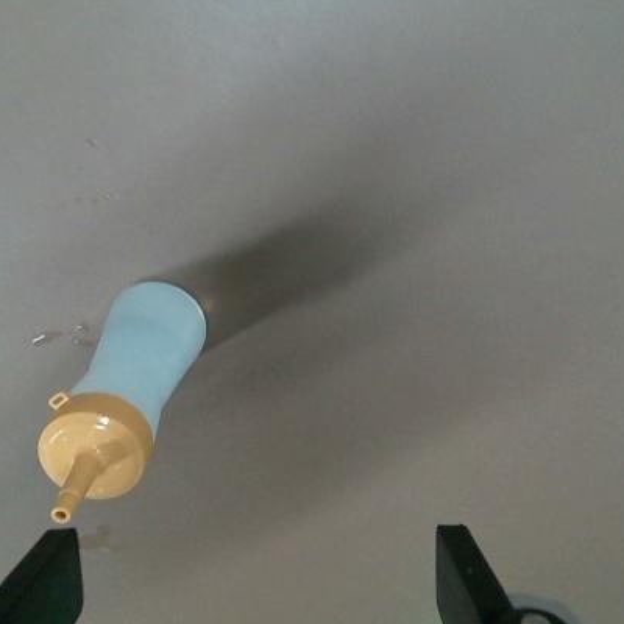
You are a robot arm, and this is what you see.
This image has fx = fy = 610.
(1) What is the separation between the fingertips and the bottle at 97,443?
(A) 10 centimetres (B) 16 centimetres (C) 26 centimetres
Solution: B
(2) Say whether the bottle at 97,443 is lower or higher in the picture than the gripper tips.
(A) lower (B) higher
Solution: B
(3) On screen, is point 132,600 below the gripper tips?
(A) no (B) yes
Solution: B
